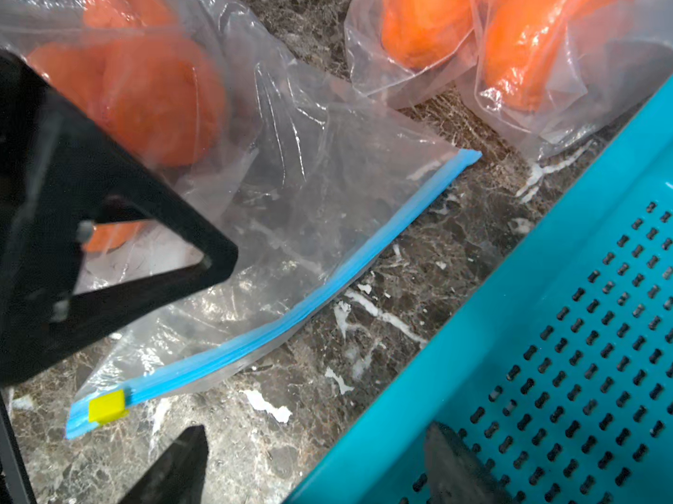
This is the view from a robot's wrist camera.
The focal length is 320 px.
In this image, the yellow slider at <108, 406> sits on the gripper's left.
The forward offset of the yellow slider at <108, 406> from the gripper's fingertips along the approach axis is 3.2 cm.
